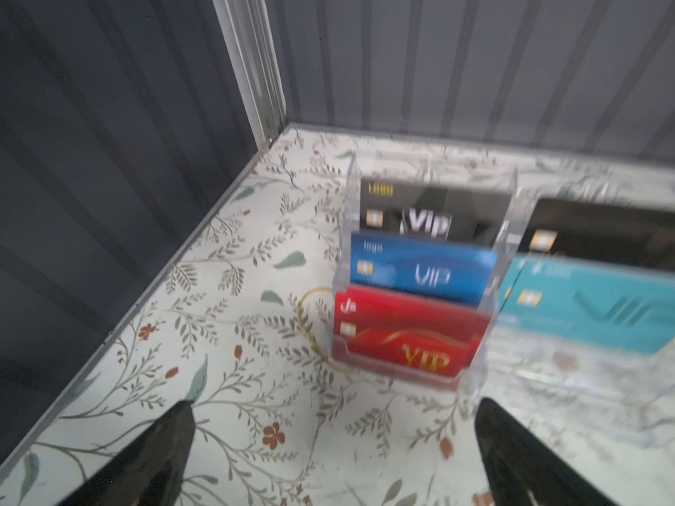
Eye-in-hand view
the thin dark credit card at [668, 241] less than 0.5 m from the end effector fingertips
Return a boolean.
True
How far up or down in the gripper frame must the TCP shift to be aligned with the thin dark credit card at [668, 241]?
Up: 0.026 m
